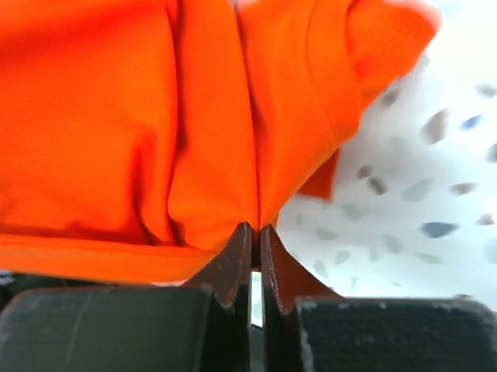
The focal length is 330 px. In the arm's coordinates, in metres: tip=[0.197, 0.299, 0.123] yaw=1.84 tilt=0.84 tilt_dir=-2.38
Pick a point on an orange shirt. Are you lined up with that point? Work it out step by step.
Orange shirt: pixel (110, 112)
Going straight down, the gripper lands at: (327, 196)
Gap right in the image: about -0.122 m
Gap up in the image: about 0.059 m
Image right, in the arm's axes = (cos(yaw), sin(yaw)) = (cos(1.84), sin(1.84)) = (-0.266, 0.964)
Image up, in the arm's axes = (-sin(yaw), cos(yaw)) = (-0.964, -0.266)
Move = gap right * image right + gap up * image up = -0.122 * (-0.266, 0.964) + 0.059 * (-0.964, -0.266) = (-0.024, -0.133) m
Target = tip + move = (0.197, 0.299) + (-0.024, -0.133) = (0.173, 0.166) m
Distance to move = sqrt((-0.024)^2 + (-0.133)^2) = 0.135 m
Lined up (within 0.02 m)? 0.135 >= 0.02, so no
